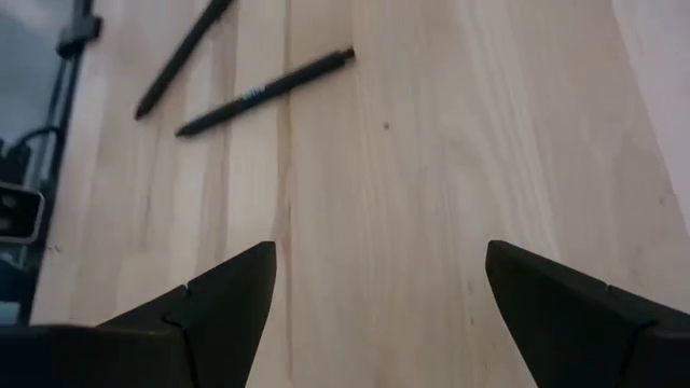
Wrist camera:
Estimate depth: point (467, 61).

Approximately 19.9 cm.

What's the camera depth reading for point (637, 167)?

Approximately 15.7 cm.

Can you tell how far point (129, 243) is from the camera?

Approximately 25.4 cm.

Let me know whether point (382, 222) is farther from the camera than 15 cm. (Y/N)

Y.

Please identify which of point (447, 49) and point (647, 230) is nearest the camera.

Point (647, 230).

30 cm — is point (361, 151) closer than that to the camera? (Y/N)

Y.

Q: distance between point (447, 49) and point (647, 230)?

Approximately 13.5 cm.

